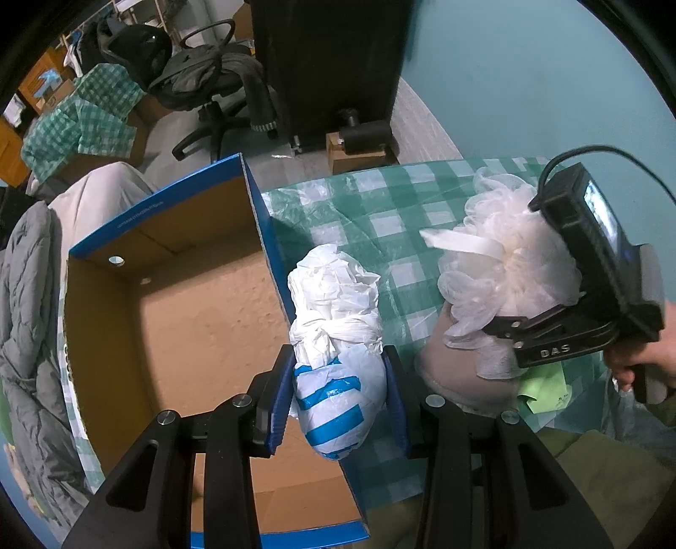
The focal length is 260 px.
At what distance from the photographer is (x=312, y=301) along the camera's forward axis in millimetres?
110

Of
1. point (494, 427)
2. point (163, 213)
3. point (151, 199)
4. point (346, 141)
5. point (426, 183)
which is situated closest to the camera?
point (494, 427)

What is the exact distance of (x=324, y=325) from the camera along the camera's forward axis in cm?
10.6

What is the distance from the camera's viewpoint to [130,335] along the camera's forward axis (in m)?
0.24

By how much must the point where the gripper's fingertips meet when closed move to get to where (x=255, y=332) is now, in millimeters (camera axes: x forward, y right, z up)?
(122, -82, -15)

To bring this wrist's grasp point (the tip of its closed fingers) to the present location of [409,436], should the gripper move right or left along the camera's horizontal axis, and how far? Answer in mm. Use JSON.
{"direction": "right", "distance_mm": 21}

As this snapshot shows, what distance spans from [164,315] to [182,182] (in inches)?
6.48

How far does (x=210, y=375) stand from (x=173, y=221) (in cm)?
16.3

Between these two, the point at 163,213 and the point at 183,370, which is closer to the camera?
the point at 163,213

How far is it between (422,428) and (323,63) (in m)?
0.99

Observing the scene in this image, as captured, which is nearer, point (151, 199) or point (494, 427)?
point (494, 427)

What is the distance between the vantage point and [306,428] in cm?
9.0

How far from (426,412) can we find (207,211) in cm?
24.3

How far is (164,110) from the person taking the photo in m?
1.23

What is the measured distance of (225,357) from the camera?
0.807 ft

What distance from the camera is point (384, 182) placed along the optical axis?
0.976ft

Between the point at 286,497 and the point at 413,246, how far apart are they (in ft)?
0.99

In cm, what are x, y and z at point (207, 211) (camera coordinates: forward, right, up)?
(22.2, -12.5, 7.0)

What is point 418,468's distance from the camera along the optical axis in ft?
0.71

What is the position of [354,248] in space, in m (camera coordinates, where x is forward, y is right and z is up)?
(0.277, 0.019, 0.038)

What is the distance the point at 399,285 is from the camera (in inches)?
10.57

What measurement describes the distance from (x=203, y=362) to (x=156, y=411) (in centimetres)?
9.9

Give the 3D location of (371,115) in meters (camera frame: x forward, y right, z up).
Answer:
(0.964, 0.153, 0.747)

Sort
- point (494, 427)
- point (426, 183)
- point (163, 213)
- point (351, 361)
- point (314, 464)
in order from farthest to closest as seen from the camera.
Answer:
1. point (426, 183)
2. point (314, 464)
3. point (163, 213)
4. point (351, 361)
5. point (494, 427)

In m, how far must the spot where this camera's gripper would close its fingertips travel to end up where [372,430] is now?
0.16

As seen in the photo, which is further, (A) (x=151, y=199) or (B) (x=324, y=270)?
(A) (x=151, y=199)

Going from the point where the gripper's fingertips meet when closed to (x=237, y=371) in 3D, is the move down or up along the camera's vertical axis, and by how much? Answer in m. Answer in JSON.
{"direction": "down", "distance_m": 0.056}
